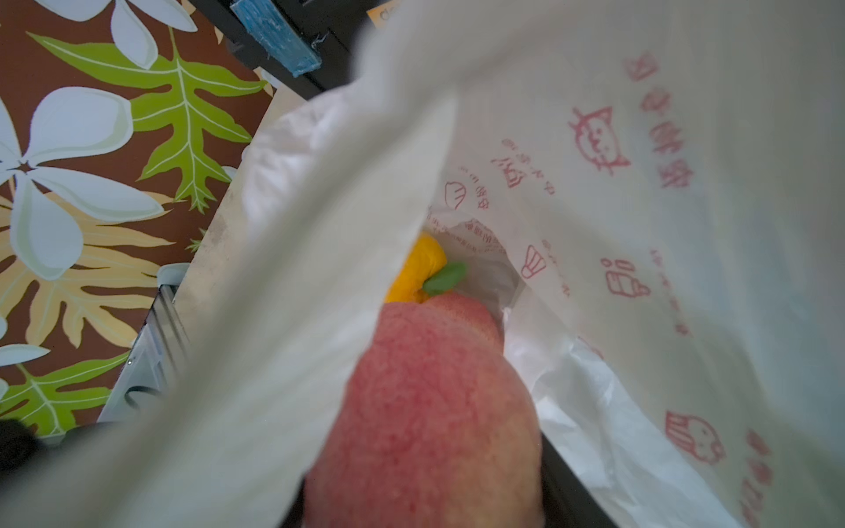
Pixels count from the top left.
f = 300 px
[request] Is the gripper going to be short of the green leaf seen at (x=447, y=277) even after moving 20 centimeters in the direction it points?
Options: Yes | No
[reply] No
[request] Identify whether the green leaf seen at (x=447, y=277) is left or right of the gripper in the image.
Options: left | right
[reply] right
